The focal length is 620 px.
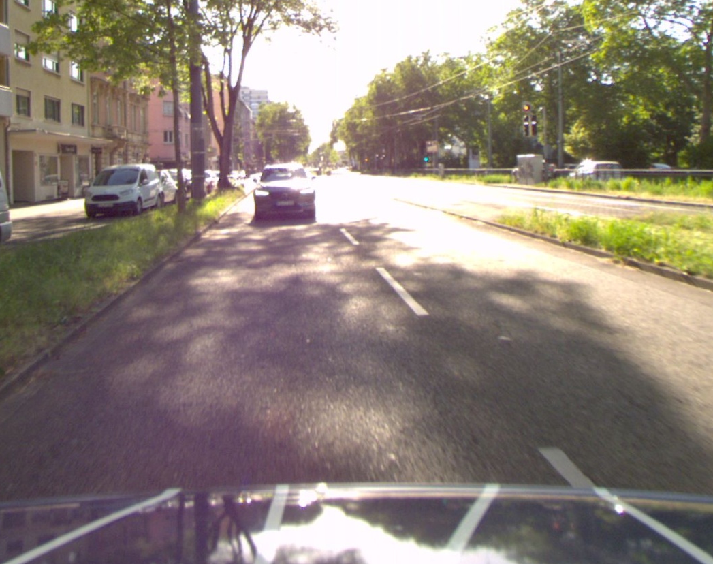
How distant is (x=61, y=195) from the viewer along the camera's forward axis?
105 ft

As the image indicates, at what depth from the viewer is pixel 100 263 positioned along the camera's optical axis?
29.8ft

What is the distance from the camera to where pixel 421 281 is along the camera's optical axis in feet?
29.5

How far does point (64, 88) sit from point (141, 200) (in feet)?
58.3

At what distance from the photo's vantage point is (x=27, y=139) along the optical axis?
27.9m

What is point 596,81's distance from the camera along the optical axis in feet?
153

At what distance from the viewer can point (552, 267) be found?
1001 centimetres

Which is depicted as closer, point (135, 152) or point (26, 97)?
point (26, 97)

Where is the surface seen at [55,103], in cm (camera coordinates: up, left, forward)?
(982, 1699, 3176)

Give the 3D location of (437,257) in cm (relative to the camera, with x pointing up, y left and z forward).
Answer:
(47, -130, 1107)

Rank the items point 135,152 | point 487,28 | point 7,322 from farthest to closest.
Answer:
point 487,28
point 135,152
point 7,322

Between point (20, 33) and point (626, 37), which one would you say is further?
point (626, 37)

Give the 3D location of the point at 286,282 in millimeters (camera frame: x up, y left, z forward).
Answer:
(12, 1094, 9091)

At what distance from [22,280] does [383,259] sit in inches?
226

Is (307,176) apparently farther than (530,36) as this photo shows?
No

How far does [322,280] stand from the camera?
923 centimetres

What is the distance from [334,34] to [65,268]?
2747cm

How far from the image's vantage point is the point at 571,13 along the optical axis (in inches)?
1885

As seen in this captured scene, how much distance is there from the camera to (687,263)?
8506 millimetres

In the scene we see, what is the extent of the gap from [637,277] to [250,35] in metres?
27.1

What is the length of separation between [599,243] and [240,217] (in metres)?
12.7

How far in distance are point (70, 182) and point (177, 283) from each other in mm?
26614

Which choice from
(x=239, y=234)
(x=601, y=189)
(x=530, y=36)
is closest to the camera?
(x=239, y=234)
